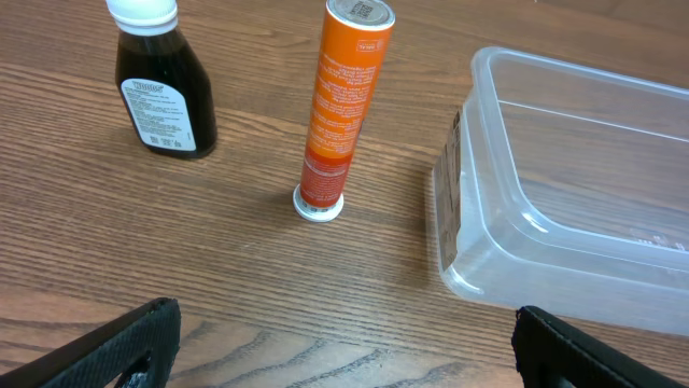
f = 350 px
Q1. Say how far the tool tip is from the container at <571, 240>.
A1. about 4.2 inches

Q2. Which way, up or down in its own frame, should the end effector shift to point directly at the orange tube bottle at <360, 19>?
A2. up

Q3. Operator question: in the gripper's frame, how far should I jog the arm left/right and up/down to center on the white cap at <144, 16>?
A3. left by 3.7 inches, then up by 3.0 inches

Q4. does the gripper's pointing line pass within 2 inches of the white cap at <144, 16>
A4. no

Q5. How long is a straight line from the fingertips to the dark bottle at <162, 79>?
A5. about 6.5 inches

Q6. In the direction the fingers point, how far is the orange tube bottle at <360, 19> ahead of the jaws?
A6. about 2.9 inches

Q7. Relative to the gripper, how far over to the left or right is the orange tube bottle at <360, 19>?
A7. right by 0.2 inches

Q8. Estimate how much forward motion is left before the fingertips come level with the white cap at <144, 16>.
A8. about 4.4 inches

